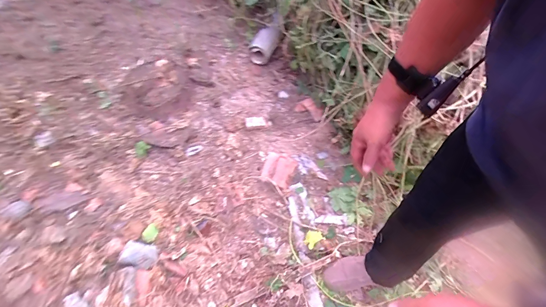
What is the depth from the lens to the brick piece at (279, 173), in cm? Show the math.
Edge pixels: (286, 154), (273, 184)
Real size parallel to the image plane ~ 12.5 cm
Size in pixels = sqrt((286 - 273)**2 + (184 - 154)**2) = 33 px
Focal length ~ 300 px
Depth = focal length * real size / size in pixels = 300 * 12.5 / 33 = 113.6 cm
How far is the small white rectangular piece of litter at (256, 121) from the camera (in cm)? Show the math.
Edge pixels: (245, 122), (265, 121)
Real size parallel to the image plane ~ 8.6 cm
Size in pixels = sqrt((265 - 245)**2 + (122 - 121)**2) = 20 px
Depth = focal length * real size / size in pixels = 300 * 8.6 / 20 = 129.0 cm
